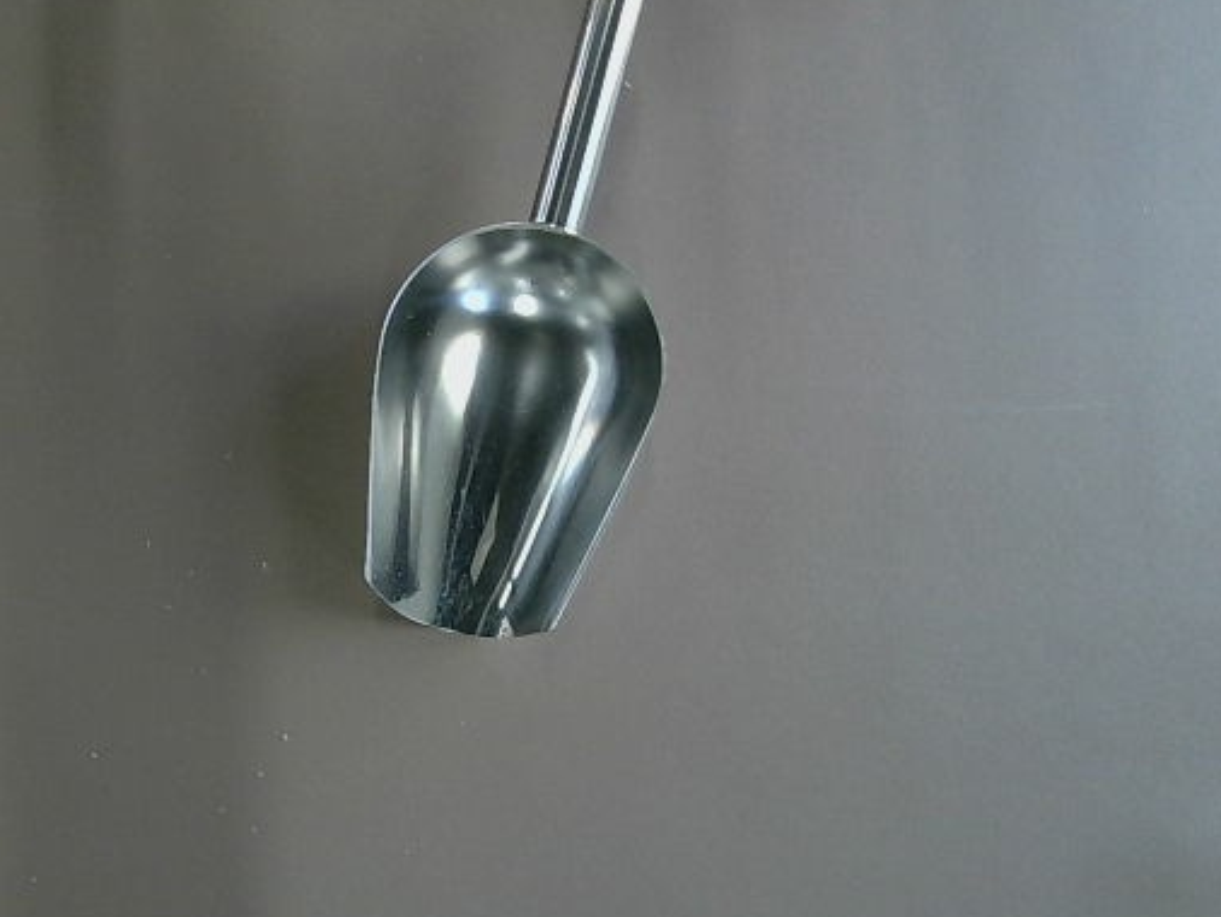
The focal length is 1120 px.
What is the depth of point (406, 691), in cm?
41.8
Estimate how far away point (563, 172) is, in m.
0.38
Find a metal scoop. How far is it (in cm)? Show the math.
Position in the image: (522, 355)
Edge pixels: (433, 253), (656, 327)
Size in pixels = √((656 - 433)² + (327 - 253)²) = 235 px
Real size ≈ 8.0 cm
Depth = focal length × real size / size in pixels = 1120 × 8.0 / 235 = 38.1 cm
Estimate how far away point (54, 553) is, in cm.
41.5
